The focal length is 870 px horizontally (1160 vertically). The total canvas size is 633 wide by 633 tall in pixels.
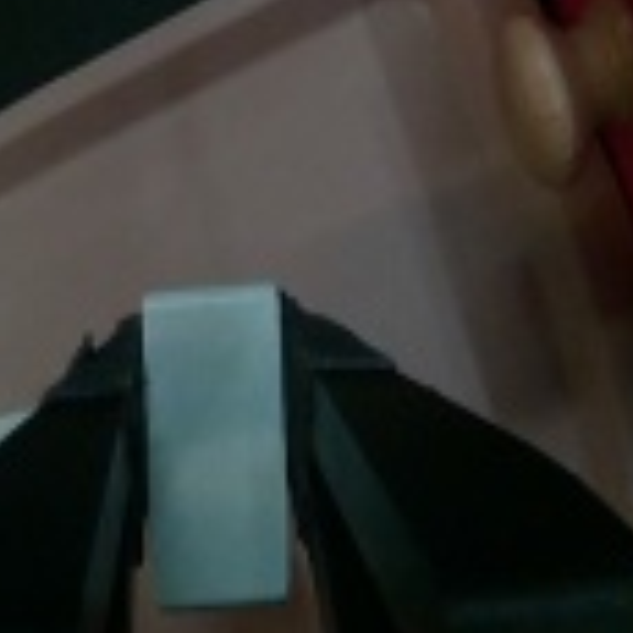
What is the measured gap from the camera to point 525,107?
0.148m

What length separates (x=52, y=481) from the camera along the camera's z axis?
0.090 metres

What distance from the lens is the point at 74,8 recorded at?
0.209m

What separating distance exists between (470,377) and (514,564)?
113mm

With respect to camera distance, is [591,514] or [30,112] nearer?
[591,514]

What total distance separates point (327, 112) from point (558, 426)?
70mm

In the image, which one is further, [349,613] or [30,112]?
[30,112]

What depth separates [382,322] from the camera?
19.4 centimetres

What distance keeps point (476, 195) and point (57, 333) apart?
0.099 m

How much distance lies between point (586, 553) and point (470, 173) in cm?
12.1

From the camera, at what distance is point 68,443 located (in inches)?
3.86

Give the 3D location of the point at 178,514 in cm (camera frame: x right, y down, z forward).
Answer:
(-2.0, 2.2, 12.6)

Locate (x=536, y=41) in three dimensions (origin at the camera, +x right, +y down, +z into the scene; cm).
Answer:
(3.5, -3.4, 14.7)

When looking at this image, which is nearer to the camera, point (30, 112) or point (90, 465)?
point (90, 465)

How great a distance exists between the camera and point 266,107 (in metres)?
0.202

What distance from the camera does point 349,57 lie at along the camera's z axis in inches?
7.92

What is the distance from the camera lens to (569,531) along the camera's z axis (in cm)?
8.4
